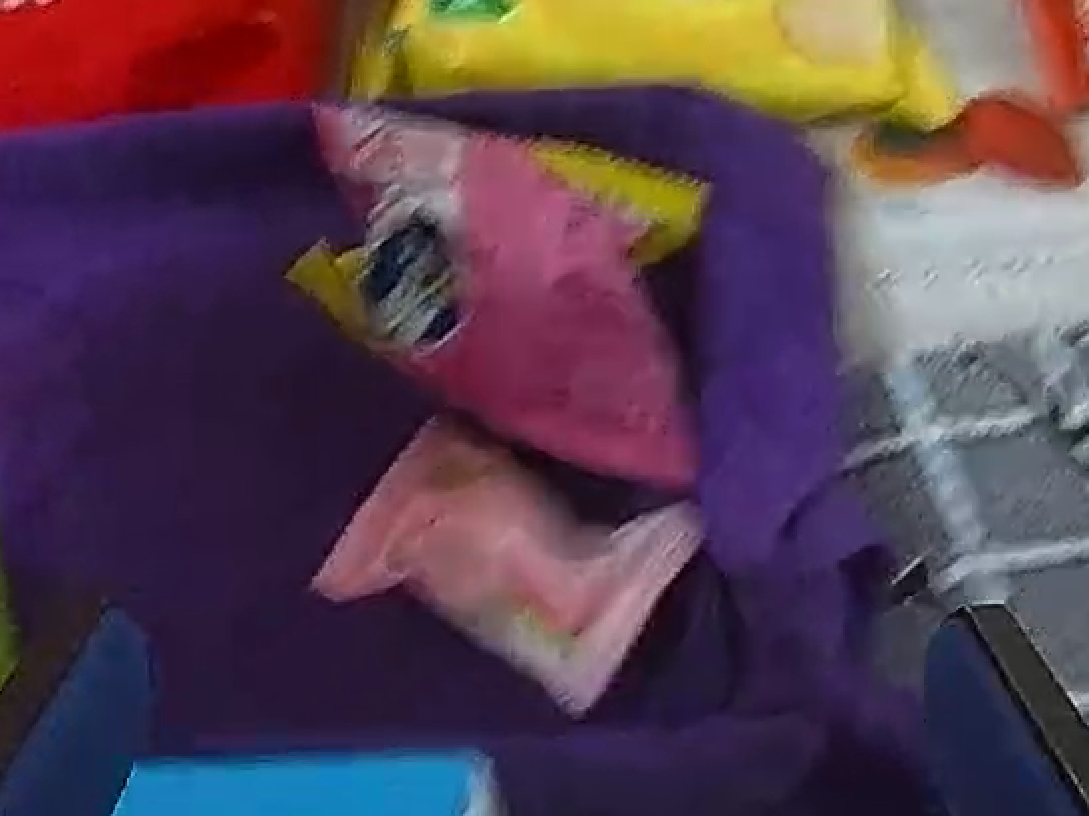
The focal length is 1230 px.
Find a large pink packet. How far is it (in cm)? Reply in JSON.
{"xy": [493, 274], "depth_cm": 27.1}
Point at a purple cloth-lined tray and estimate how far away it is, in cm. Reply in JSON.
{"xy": [173, 427], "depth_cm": 31.3}
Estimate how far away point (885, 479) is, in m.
0.29
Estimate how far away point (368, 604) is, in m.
0.27
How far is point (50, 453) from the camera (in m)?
0.31
